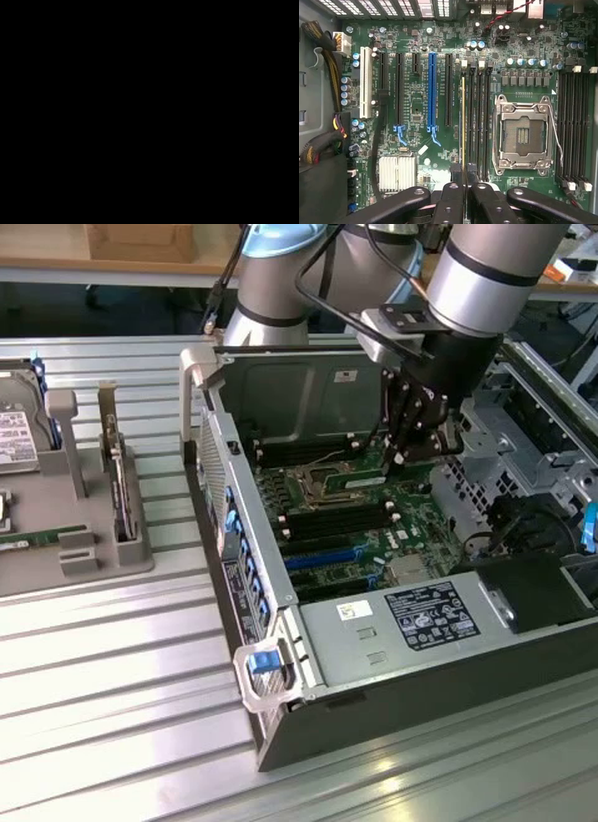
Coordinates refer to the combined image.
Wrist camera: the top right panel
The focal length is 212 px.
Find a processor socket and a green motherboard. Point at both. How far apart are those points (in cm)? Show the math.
Processor socket: at (522, 134), depth ~ 26.6 cm
Green motherboard: at (442, 137), depth ~ 26.8 cm
Offset in the image plane ~ 10.1 cm
Depth offset = 26.8 - 26.6 = 0.2 cm
Straight-line distance = sqrt(offset in the image plane**2 + depth offset**2) = sqrt(10.1**2 + 0.2**2) = 10.1 cm
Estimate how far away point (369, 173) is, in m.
0.269
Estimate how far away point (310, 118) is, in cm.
22.0
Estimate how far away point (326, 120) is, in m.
0.245
